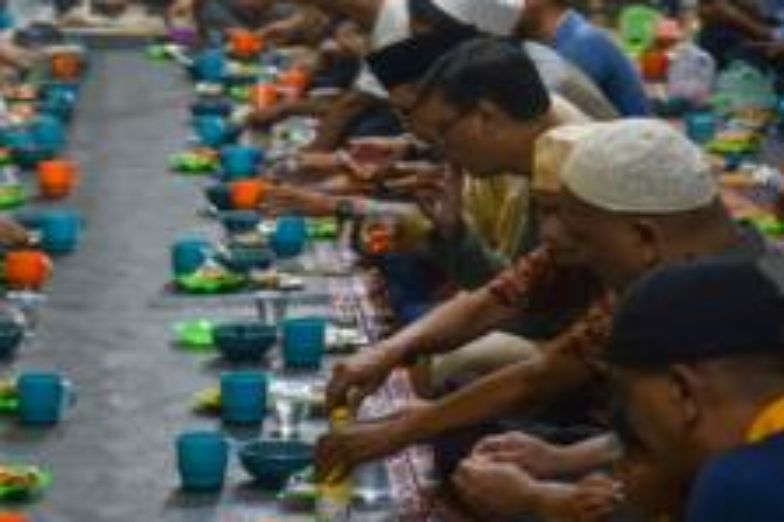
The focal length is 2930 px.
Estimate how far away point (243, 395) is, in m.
6.344
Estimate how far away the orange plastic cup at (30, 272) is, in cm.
778.5
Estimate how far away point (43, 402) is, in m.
6.473
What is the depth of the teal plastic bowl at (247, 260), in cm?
791.8
